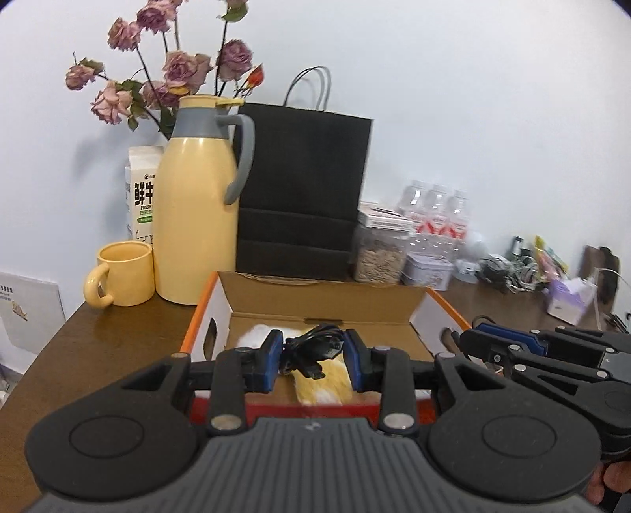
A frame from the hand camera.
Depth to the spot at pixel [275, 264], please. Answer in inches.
Roughly 22.5 in.
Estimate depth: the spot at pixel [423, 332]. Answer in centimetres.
42.1 cm.
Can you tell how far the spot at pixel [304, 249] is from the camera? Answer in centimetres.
That's 56.8 cm.
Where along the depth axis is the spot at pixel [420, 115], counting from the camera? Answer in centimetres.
60.3 cm.
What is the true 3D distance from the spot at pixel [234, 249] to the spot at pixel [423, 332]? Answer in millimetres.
My estimate is 321 mm.
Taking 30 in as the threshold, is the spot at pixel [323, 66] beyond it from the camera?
nope
